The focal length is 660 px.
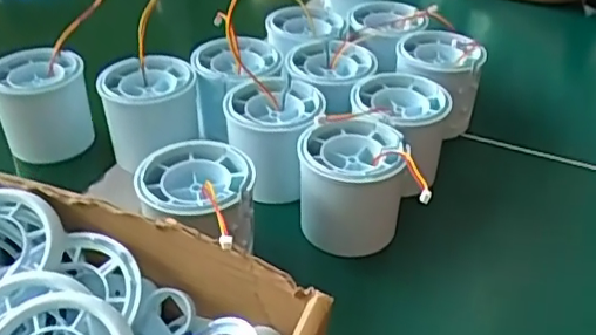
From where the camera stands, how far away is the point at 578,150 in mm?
694

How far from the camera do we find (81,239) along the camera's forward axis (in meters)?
0.27

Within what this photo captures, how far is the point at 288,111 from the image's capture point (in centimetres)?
36.9

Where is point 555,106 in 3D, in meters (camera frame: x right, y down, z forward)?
(0.254, -0.061, 0.652)

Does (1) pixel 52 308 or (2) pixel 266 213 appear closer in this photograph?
(1) pixel 52 308

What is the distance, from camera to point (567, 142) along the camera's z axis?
687 mm

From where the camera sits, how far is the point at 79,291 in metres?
0.24

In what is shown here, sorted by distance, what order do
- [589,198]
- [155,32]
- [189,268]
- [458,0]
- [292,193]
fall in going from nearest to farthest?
[189,268] < [292,193] < [589,198] < [458,0] < [155,32]

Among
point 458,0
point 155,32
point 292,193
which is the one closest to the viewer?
point 292,193

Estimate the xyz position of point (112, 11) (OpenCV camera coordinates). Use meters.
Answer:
(-0.228, -0.192, 0.816)

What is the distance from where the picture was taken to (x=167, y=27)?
37.38 inches

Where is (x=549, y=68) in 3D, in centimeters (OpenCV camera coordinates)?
(24.1, -9.5, 63.4)

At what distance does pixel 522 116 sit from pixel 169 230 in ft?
1.66

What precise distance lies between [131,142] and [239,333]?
185 millimetres

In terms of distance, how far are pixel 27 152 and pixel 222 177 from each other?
0.507 ft

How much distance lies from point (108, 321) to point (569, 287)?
302 mm

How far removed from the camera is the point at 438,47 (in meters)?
0.43

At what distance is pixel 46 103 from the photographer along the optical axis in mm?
392

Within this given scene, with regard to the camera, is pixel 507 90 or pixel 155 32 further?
pixel 155 32

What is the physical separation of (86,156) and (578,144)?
501mm

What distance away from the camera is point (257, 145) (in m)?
0.35

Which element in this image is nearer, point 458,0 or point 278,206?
point 278,206
